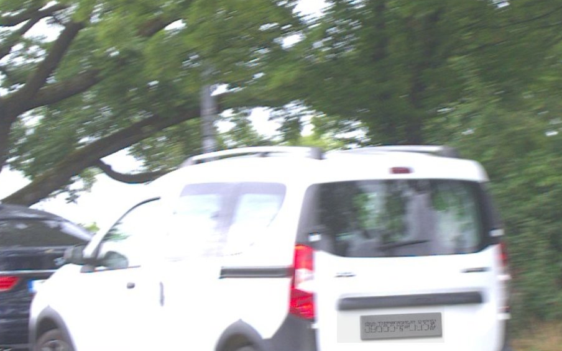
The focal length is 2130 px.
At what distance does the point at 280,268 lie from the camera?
12.9 metres

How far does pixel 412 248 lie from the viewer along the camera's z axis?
12887 mm

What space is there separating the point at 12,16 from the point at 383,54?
11980mm

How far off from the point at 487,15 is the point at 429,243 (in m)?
10.8

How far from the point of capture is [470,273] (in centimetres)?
1307

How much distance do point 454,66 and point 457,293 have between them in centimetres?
780

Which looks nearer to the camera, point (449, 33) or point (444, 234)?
point (444, 234)

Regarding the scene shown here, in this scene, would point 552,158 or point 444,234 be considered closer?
point 444,234

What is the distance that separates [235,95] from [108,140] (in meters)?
4.65

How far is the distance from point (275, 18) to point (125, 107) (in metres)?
9.98

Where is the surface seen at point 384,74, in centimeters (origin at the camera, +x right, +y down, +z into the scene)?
(102, -98, 2101)

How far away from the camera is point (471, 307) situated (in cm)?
1302

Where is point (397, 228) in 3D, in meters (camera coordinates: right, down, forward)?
(0.70, 0.32, 12.85)

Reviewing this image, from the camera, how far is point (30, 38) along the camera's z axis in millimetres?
32140

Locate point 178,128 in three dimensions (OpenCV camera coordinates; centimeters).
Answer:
(-147, -67, 3073)

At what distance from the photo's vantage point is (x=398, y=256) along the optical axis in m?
12.9

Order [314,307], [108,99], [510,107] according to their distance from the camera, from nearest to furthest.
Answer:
[314,307]
[510,107]
[108,99]

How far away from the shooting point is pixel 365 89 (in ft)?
67.2

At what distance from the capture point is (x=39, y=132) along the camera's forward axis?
31856 millimetres

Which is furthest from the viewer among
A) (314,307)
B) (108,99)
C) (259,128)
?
(108,99)

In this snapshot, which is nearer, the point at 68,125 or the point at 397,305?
the point at 397,305

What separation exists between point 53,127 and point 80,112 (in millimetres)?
3511

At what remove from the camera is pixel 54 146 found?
3191 centimetres
